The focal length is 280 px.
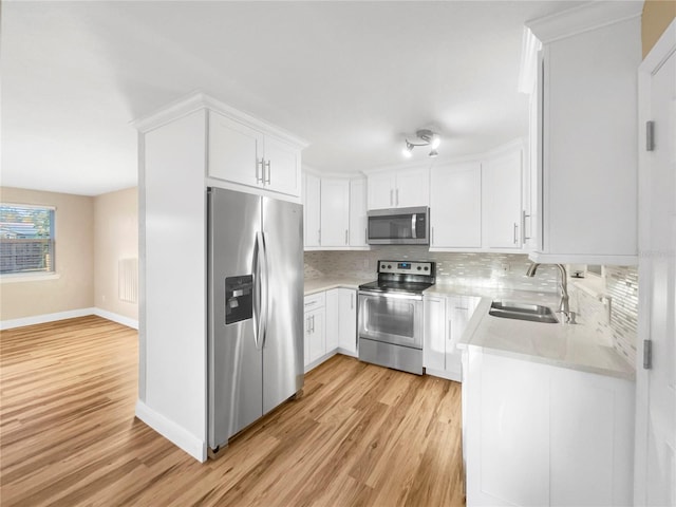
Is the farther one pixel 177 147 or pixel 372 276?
pixel 372 276

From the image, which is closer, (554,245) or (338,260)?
(554,245)

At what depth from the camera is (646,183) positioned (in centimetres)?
101

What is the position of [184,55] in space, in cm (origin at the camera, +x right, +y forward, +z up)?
(-77, 142, 100)

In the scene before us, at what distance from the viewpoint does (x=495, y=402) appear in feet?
4.60

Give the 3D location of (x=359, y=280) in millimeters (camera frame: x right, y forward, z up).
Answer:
(308, 4020, -384)

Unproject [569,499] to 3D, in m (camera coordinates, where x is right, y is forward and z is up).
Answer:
(1.02, 1.25, -1.09)

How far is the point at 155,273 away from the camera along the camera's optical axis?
2125 mm

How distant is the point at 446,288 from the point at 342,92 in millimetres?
2324

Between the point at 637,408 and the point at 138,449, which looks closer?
the point at 637,408

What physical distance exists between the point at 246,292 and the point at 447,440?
5.91ft

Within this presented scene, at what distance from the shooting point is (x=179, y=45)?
135 cm

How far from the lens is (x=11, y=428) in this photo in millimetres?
2189

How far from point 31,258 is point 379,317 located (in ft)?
19.7

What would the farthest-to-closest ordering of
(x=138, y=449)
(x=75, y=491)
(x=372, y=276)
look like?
(x=372, y=276), (x=138, y=449), (x=75, y=491)

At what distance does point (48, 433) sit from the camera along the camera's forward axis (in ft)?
6.98

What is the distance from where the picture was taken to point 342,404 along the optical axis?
8.29 feet

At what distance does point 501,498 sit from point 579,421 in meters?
0.56

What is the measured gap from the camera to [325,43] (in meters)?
1.33

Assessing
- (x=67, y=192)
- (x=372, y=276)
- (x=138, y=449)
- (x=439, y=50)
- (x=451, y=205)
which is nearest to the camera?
(x=439, y=50)

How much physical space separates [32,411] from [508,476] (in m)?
3.61

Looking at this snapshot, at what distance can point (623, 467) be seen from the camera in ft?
3.77

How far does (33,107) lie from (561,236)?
10.7 ft
